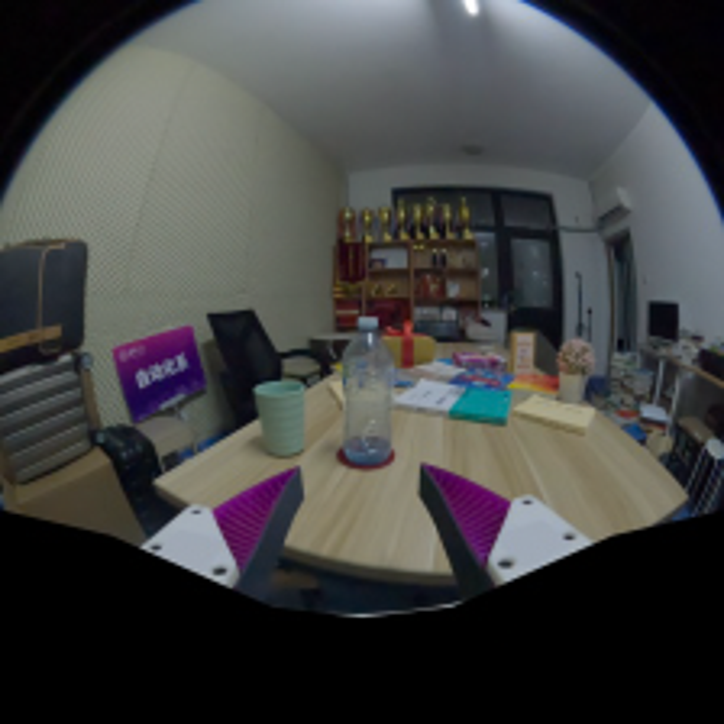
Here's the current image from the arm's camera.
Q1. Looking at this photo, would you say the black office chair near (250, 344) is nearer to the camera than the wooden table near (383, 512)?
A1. nope

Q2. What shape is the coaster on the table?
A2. Round and flat

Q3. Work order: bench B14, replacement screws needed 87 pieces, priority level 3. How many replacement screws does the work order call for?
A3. The work order calls for 87 pieces.

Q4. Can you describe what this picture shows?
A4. A gripper's two jaws face a wooden table holding a bottle, a cup and some papers, in a room with a shelf of trophies at the back.

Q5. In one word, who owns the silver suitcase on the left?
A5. Unknown

